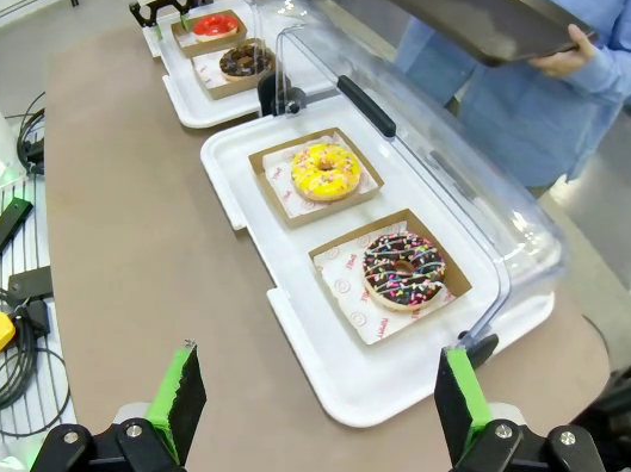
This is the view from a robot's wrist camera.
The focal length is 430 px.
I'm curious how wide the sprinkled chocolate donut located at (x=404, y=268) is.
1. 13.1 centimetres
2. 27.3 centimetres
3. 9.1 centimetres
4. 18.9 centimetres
3

